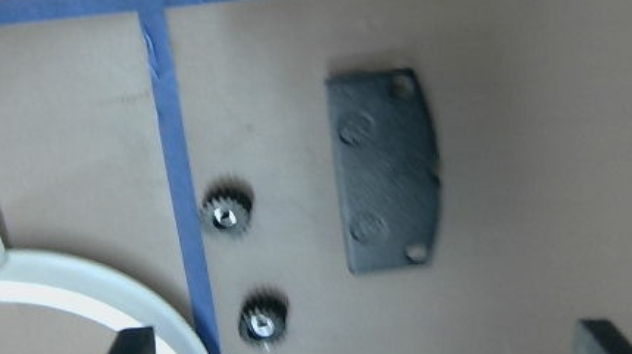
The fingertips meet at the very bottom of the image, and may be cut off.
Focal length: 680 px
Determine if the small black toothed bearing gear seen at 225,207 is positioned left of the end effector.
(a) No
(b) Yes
b
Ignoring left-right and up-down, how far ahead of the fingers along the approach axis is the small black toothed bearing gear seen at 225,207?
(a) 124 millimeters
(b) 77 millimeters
a
